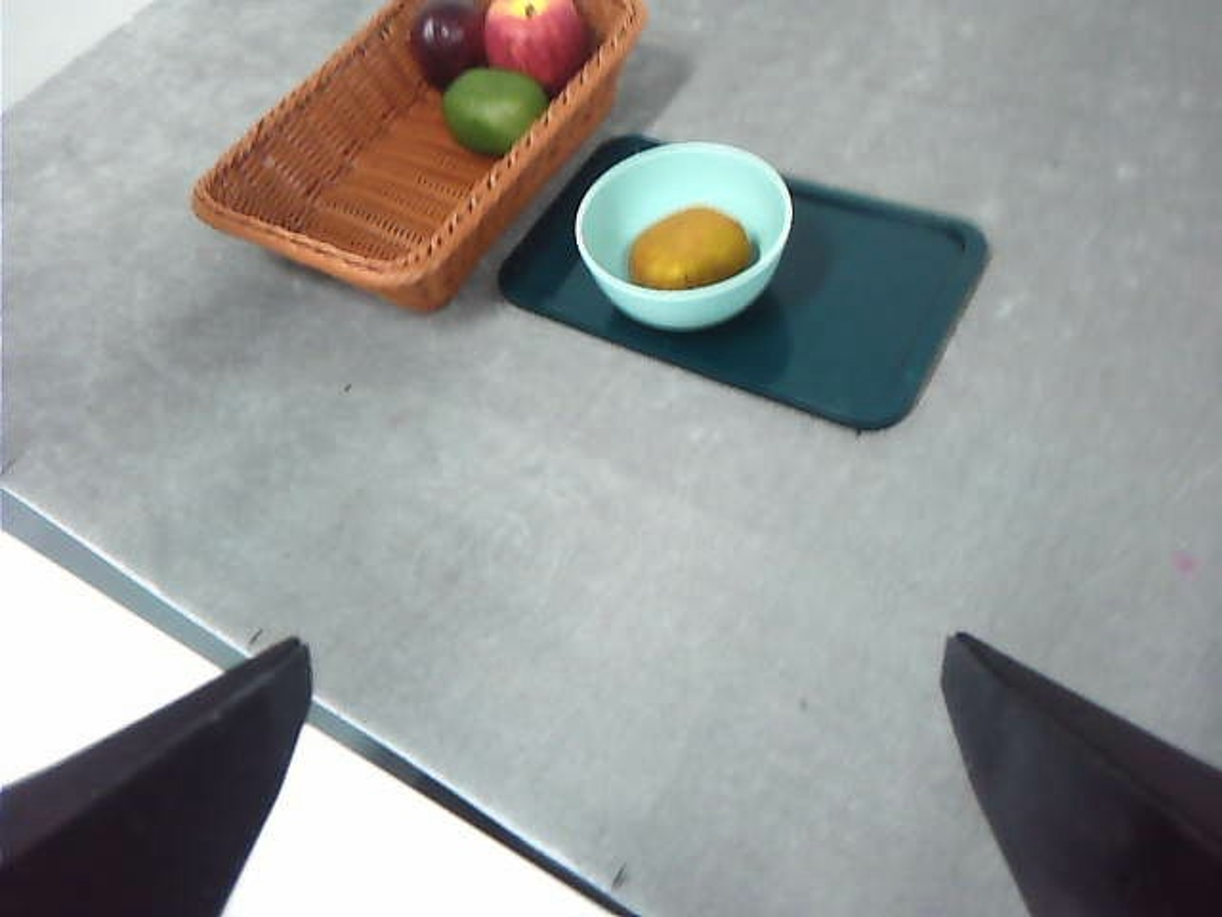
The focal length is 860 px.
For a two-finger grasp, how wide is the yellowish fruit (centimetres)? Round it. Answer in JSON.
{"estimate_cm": 7}
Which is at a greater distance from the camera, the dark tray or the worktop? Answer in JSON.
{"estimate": "dark tray"}
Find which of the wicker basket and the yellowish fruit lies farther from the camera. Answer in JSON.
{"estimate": "wicker basket"}
